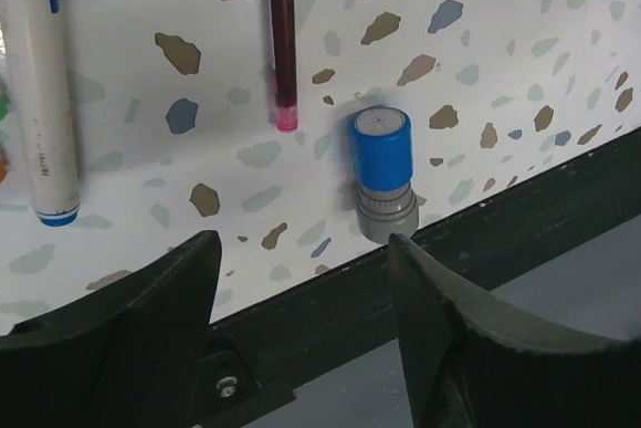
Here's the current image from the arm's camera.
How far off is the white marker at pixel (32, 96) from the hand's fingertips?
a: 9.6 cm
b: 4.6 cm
a
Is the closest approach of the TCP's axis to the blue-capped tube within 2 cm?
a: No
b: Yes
a
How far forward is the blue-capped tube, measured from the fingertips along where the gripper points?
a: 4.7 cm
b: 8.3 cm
a
